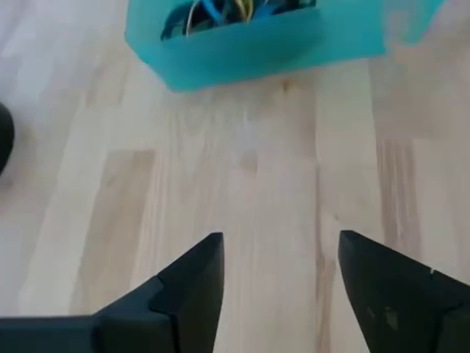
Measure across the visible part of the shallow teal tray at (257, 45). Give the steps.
True size ~ 21.0 cm
Edge pixels: (129, 45), (384, 45)
Apparent size = 384 - 129 = 255 px
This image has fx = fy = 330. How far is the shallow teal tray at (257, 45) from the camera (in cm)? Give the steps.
Depth = focal length * true size / apparent size = 330 * 21.0 / 255 = 27.2 cm
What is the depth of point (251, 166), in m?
0.27
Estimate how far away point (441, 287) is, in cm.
6.6
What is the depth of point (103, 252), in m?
0.26
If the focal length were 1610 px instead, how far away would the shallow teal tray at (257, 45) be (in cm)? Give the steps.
Depth = focal length * true size / apparent size = 1610 * 21.0 / 255 = 132.6 cm
